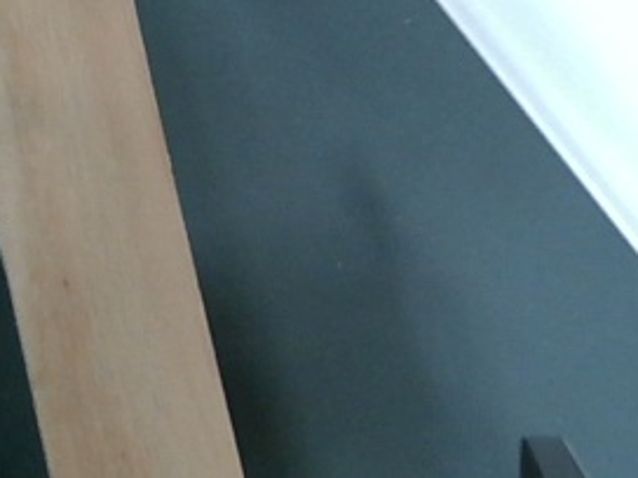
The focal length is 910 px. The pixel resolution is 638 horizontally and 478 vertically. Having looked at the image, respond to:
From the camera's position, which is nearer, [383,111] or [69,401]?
[69,401]

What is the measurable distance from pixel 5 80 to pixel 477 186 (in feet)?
0.726

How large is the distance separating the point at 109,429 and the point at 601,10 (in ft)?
0.805

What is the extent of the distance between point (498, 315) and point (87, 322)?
0.216 m

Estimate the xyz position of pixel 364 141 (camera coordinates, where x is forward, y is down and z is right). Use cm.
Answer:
(39.8, -4.3, 2.0)

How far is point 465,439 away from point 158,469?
8.25 inches

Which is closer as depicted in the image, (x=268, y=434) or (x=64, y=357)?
(x=64, y=357)

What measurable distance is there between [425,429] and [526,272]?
0.280ft

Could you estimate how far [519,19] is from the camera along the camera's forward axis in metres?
0.358

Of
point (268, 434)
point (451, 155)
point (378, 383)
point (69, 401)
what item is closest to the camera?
point (69, 401)

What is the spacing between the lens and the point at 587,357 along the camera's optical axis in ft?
1.214

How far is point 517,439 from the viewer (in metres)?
0.389

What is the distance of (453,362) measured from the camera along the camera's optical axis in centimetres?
39.6

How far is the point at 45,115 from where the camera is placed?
0.215m

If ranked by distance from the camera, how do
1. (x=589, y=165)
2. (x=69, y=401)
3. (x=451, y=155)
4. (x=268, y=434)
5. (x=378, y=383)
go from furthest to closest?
(x=268, y=434) → (x=378, y=383) → (x=451, y=155) → (x=589, y=165) → (x=69, y=401)

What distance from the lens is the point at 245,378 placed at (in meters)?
0.445

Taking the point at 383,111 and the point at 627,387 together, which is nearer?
the point at 627,387

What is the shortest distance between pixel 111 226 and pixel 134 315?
0.075ft

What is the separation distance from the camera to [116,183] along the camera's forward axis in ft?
0.759

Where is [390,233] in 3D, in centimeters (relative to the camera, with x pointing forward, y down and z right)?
(39.9, -0.3, 3.1)

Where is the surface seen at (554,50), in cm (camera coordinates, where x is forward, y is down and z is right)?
(35.4, -7.5, 9.3)

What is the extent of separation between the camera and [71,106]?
0.735 feet

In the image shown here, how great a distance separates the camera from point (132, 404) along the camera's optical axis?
21.6cm
